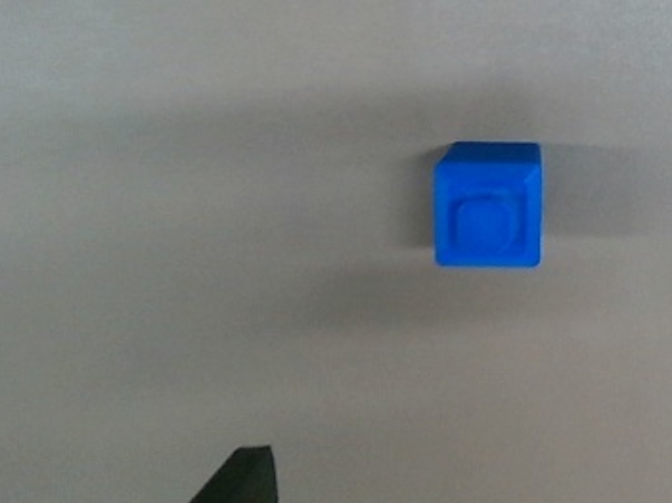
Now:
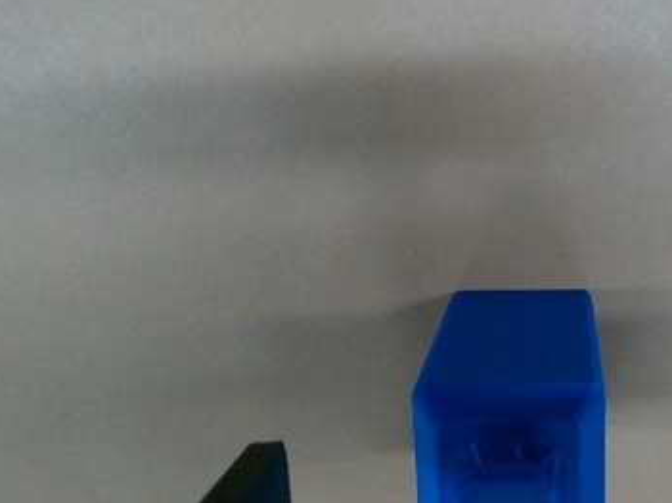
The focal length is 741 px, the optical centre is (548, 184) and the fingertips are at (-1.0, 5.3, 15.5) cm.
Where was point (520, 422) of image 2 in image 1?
[495, 182]
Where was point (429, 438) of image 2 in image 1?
[444, 190]
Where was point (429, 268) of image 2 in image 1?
[437, 126]
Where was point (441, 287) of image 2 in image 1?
[444, 138]
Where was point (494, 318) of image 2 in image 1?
[479, 148]
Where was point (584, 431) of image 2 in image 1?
[529, 184]
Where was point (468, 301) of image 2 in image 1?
[462, 144]
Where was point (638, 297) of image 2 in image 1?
[570, 148]
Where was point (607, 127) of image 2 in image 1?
[554, 41]
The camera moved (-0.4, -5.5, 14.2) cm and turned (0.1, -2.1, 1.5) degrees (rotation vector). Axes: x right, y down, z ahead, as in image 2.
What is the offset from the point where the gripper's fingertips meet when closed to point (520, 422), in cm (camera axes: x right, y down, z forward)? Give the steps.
In image 1: (495, 182)
Lens distortion: small
With the camera's turn undone = (495, 182) rotated by (-0.1, 2.1, -1.5) degrees = (522, 184)
Disparity in y = 184 − 422 = -238 px
Pixels from centre = 184 − 184 = 0 px
Depth = (focal length × move down − pixels from centre × move ahead) ÷ disparity = (741 × (-5.5) − 0 × 14.2) ÷ (-238) = (-4075.5 − 0) ÷ (-238) = -4075.5 ÷ (-238) = 17.1 cm
Right of the camera = (x − centre x) × depth ÷ focal length = (520 − 548) × 17.1 ÷ 741 = -0.6 cm
Down from the camera = (y − centre y) × depth ÷ focal length = (422 − 184) × 17.1 ÷ 741 = 5.5 cm
Offset = (right, down, depth) − fingertips = (-0.6, 5.5, 17.1) − (-1.0, 5.3, 15.5) = (0.4, 0.2, 1.6) cm
Between the fingers? no
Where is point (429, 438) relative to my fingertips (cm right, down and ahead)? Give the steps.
In image 1: (444, 190)
Lens distortion: small
With the camera's turn undone = (444, 190) rotated by (-0.1, 2.1, -1.5) degrees = (472, 194)
Disparity in y = 194 − 438 = -244 px
Pixels from centre = 194 − 184 = 10 px
Depth = (focal length × move down − pixels from centre × move ahead) ÷ disparity = (741 × (-5.5) − 10 × 14.2) ÷ (-244) = (-4075.5 − 142) ÷ (-244) = -4217.5 ÷ (-244) = 17.3 cm
Right of the camera = (x − centre x) × depth ÷ focal length = (429 − 548) × 17.3 ÷ 741 = -2.8 cm
Down from the camera = (y − centre y) × depth ÷ focal length = (438 − 184) × 17.3 ÷ 741 = 5.9 cm
Offset = (right, down, depth) − fingertips = (-2.8, 5.9, 17.3) − (-1.0, 5.3, 15.5) = (-1.8, 0.6, 1.8) cm
Between the fingers? no
